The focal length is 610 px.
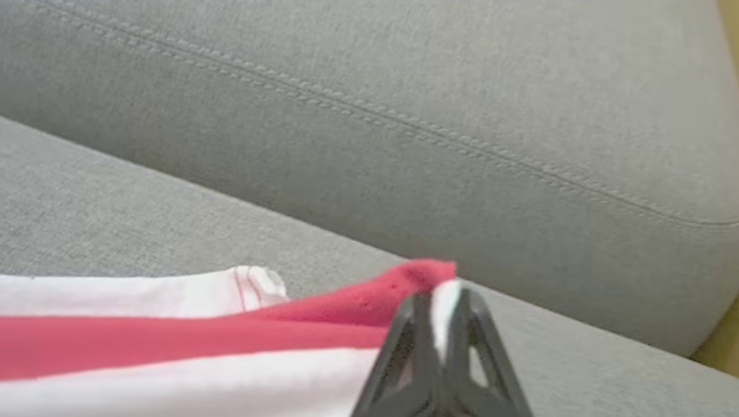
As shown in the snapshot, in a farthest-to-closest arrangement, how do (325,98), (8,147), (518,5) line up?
(518,5)
(325,98)
(8,147)

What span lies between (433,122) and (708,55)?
0.973 ft

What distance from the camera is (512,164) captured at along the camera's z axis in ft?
1.242

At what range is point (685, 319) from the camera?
0.420 m

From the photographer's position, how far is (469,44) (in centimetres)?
40.7

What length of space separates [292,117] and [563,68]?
0.187m

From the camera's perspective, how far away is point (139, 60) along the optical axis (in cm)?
37.9

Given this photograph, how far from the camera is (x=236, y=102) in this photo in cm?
38.0

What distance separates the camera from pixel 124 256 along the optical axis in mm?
237

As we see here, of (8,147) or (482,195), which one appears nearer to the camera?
(8,147)

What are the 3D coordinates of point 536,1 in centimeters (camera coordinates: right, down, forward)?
(12.5, -15.4, 46.0)

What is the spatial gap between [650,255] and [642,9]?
23.7 cm

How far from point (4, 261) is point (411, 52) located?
0.838ft

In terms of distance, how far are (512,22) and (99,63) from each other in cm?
26.6

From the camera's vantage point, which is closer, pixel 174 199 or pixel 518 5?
pixel 174 199

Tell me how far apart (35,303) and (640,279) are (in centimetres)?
35.7

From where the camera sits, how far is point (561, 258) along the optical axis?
0.399 meters

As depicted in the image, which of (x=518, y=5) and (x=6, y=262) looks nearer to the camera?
(x=6, y=262)

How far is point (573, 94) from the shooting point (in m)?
0.405

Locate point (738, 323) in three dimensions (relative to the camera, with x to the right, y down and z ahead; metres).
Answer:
(0.277, 0.085, 0.428)

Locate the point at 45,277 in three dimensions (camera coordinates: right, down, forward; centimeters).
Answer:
(-10.3, 2.3, 20.6)

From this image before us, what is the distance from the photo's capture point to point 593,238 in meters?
0.391

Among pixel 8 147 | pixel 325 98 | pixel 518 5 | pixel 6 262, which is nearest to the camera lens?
pixel 6 262
